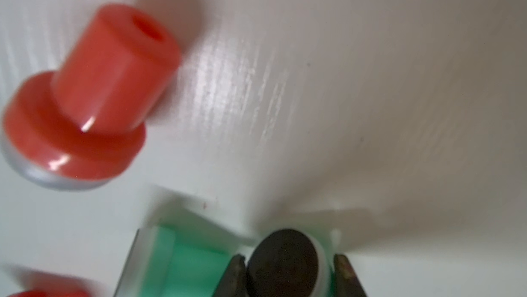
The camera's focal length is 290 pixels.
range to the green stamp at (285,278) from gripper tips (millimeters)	7
